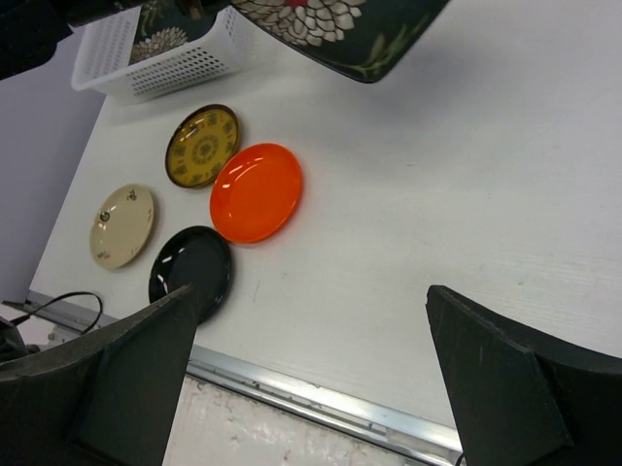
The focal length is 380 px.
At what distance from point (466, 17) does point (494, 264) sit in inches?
12.81

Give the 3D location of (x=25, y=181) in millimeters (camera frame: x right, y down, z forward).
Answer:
(-565, -106, 736)

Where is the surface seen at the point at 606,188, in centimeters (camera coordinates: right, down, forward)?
(27.6, -4.4, 35.9)

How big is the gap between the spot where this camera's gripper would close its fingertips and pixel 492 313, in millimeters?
66

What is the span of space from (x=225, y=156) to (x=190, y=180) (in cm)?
7.1

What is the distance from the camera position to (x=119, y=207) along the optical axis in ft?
2.192

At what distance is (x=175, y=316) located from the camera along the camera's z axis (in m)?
0.125

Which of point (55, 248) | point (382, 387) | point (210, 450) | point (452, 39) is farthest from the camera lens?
point (55, 248)

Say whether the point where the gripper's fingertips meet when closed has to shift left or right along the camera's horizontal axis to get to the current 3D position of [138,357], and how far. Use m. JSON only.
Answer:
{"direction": "left", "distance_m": 0.044}

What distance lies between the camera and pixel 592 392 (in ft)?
0.200

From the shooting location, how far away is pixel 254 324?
48.2 centimetres

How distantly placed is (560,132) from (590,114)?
0.105 feet

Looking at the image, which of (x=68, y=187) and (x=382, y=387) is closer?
(x=382, y=387)

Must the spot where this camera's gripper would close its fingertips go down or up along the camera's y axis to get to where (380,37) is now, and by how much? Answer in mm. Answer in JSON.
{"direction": "up", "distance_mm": 199}

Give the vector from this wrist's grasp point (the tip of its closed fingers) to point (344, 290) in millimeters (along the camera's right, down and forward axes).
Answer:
(35, 41, 294)

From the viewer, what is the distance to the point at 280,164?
53.6 cm

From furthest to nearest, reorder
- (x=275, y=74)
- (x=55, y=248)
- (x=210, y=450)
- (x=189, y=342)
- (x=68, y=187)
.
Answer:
(x=68, y=187), (x=55, y=248), (x=275, y=74), (x=210, y=450), (x=189, y=342)

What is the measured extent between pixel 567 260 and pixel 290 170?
1.109 feet

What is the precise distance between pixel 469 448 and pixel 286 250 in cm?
39.5

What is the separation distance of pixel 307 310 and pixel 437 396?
0.169 m

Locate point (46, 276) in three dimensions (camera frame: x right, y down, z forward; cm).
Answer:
(-51.0, 7.7, 71.4)

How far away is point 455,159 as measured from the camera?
433 millimetres

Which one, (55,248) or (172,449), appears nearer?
(172,449)

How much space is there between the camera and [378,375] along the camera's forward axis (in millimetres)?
398

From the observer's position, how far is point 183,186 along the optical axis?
23.36 inches

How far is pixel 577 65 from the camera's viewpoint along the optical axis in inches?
15.96

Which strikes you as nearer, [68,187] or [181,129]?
[181,129]
